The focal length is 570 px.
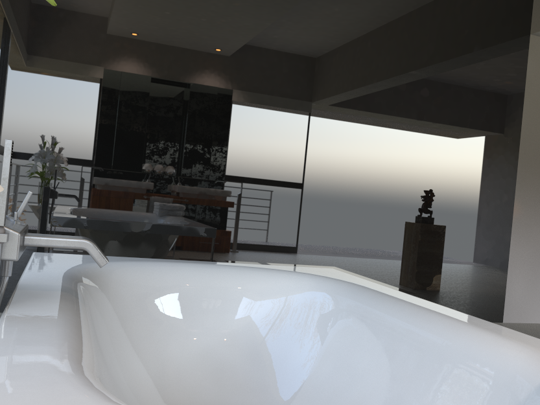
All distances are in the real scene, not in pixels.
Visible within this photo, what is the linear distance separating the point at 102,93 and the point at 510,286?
3394mm

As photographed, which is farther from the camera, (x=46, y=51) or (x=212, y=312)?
(x=46, y=51)

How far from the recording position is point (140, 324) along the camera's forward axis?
217 cm

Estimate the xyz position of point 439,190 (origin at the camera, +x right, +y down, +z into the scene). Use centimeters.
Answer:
(128, -9, 430)

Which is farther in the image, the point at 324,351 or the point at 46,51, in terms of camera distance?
the point at 46,51

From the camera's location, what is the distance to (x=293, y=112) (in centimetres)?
390

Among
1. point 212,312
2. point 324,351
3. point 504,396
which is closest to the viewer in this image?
point 504,396

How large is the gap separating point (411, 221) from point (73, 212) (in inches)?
92.8

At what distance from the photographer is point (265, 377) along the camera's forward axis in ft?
7.27

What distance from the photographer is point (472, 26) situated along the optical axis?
434cm

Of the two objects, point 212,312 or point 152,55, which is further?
point 152,55

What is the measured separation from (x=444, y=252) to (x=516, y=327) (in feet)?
2.69

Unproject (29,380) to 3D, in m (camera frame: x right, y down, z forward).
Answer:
(-0.36, 0.26, 0.87)

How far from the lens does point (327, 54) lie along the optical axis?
13.0 ft

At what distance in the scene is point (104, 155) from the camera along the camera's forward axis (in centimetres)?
351

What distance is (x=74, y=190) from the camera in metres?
3.46

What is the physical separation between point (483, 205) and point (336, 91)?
4.95 ft

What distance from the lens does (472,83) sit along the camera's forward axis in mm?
4365

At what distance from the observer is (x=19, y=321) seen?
1.20 meters

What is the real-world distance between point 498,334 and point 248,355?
1057mm

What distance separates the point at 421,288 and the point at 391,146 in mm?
1092

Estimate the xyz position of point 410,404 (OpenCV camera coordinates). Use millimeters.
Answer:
(396, 570, 1622)

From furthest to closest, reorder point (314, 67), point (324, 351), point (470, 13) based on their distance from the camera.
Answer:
point (470, 13)
point (314, 67)
point (324, 351)
